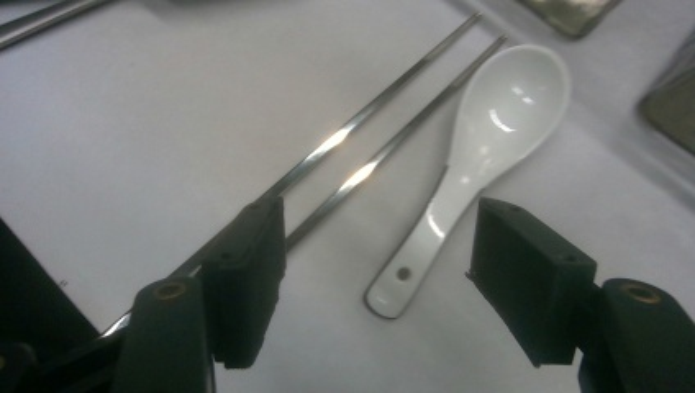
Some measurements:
d(the spot at (230, 148), the spot at (189, 200)) (mm): 30
3D dist the spot at (581, 244) to the spot at (526, 64) (mm): 85
depth order the spot at (181, 292) vs the spot at (472, 354) - farther: spot at (472, 354)
spatial distance the spot at (472, 354) to the spot at (69, 177) (mm): 196
